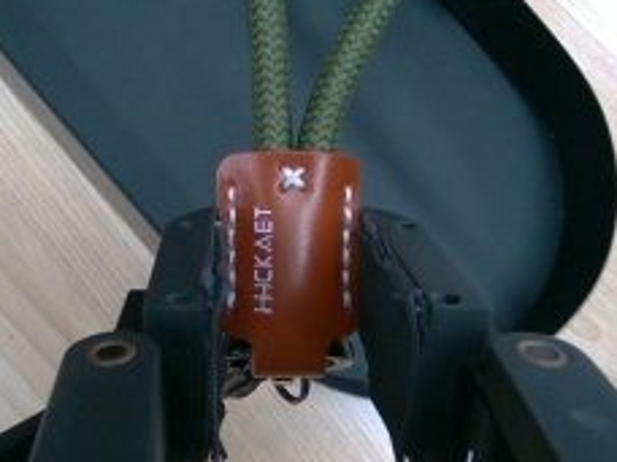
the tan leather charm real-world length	3.2 centimeters
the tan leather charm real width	2.0 centimeters
